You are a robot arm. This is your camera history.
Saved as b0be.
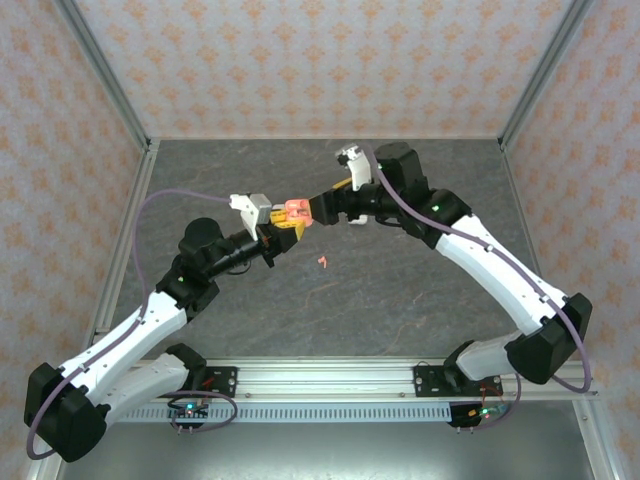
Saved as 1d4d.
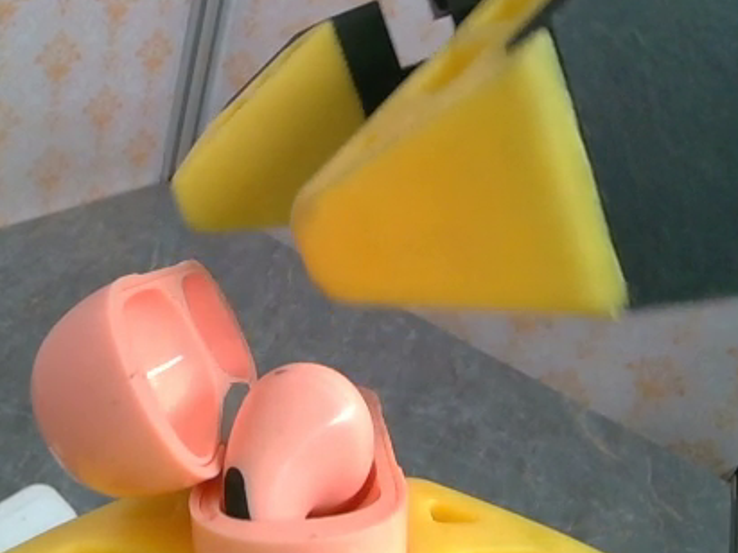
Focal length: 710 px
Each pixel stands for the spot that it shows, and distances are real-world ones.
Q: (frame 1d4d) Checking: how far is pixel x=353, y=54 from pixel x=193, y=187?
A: ~0.053 m
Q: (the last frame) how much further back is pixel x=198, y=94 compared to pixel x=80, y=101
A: ~0.132 m
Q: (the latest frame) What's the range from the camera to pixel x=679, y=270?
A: ~0.090 m
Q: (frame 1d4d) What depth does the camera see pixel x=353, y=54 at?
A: ~0.179 m
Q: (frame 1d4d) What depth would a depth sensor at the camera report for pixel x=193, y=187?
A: ~0.170 m
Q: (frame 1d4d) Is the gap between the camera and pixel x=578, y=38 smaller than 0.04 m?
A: Nope
